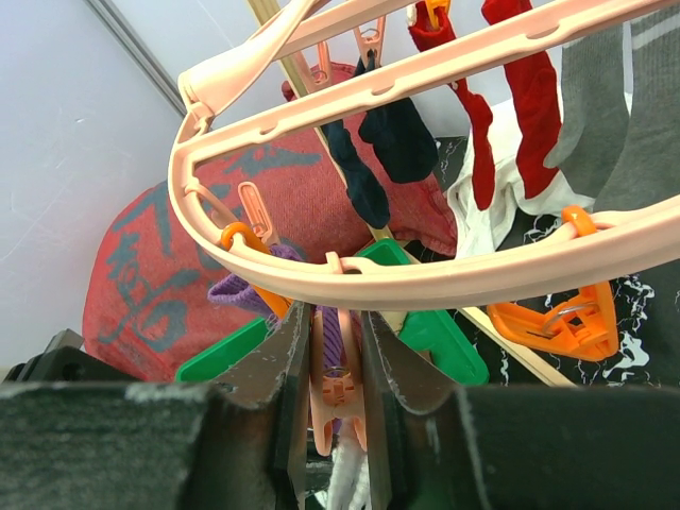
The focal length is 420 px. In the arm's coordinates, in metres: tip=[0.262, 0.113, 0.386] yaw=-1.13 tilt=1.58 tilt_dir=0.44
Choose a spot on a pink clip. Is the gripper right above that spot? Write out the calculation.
Pink clip: pixel (338, 393)
Spot straight below the gripper: (339, 313)
Offset right in the image ≈ -0.001 m
Offset up in the image ≈ -0.028 m
Image right, in the arm's axes = (cos(yaw), sin(yaw)) = (cos(-1.13), sin(-1.13)) = (0.427, -0.904)
Image up, in the arm's axes = (-sin(yaw), cos(yaw)) = (0.904, 0.427)
Move = offset right · image right + offset up · image up = -0.001 · (0.427, -0.904) + (-0.028) · (0.904, 0.427) = (-0.026, -0.011) m
Target = tip + move = (0.262, 0.113) + (-0.026, -0.011) = (0.236, 0.102) m
Distance to move = √((-0.026)² + (-0.011)²) = 0.028 m
Lined up (within 0.02 m)? 0.028 ≥ 0.02, so no
